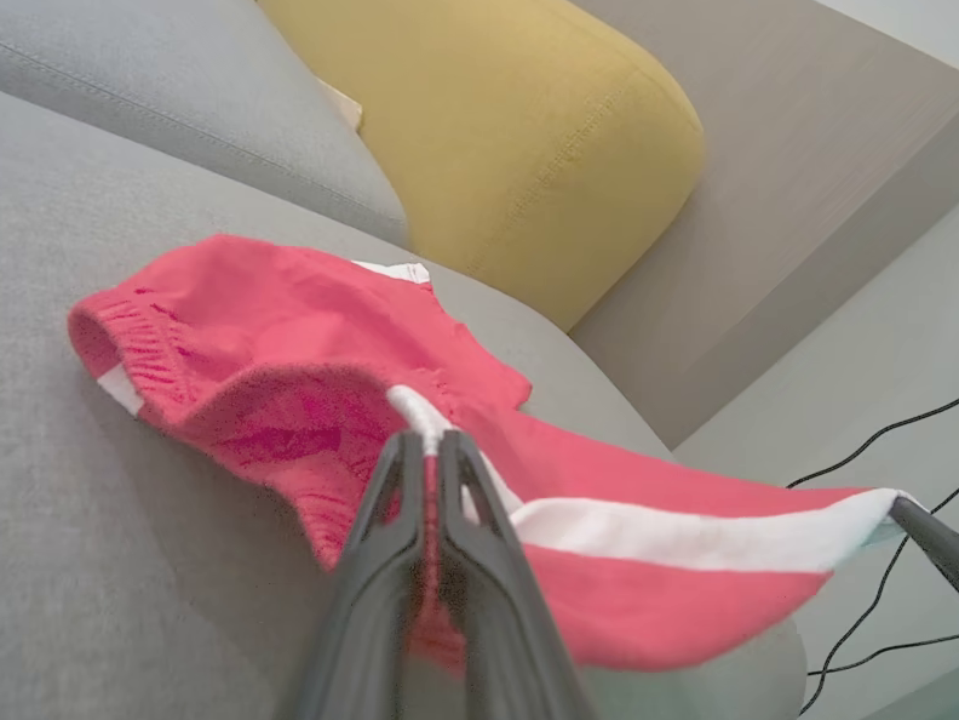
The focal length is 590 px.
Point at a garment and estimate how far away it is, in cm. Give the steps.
Location: (695, 561)
Opposite edges: (105, 291), (789, 613)
Apparent size = √((789 - 105)² + (613 - 291)²) = 756 px
Physical size ≈ 24.9 cm
Distance = focal length × physical size / apparent size = 590 × 24.9 / 756 = 19.4 cm
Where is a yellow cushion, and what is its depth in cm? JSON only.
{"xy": [533, 131], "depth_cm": 75.5}
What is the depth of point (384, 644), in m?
0.067
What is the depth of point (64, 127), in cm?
33.2
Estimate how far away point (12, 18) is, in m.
0.476
